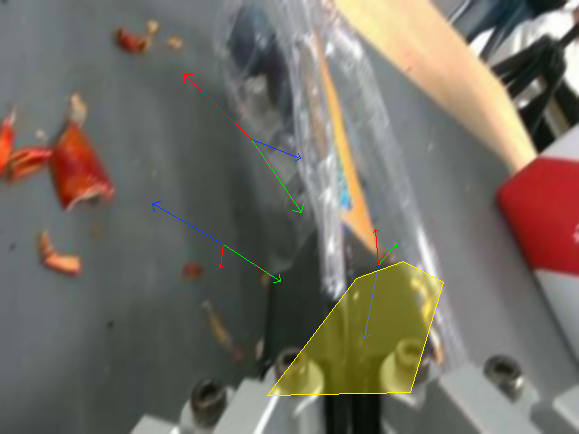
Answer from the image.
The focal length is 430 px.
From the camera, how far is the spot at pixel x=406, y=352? 10.1 cm or so.
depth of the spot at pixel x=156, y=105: Roughly 16.2 cm from the viewpoint.
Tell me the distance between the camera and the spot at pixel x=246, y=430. That's 8.0 cm.
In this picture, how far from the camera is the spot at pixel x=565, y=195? The depth is 37.4 cm.
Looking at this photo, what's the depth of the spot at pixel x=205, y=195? The spot at pixel x=205, y=195 sits about 16.0 cm away.
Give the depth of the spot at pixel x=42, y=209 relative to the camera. 11.7 cm from the camera.
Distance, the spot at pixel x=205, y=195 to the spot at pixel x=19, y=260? My estimate is 6.6 cm.
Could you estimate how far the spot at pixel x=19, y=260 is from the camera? The spot at pixel x=19, y=260 sits about 10.7 cm away.
